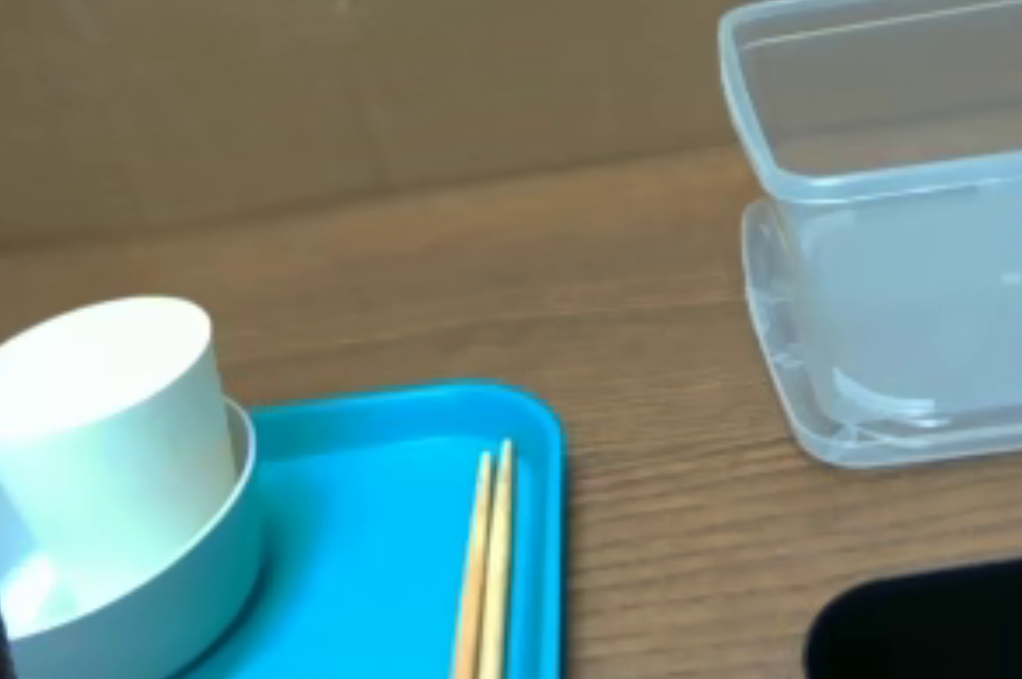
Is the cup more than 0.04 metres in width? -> yes
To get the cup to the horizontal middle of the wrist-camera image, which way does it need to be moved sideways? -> right
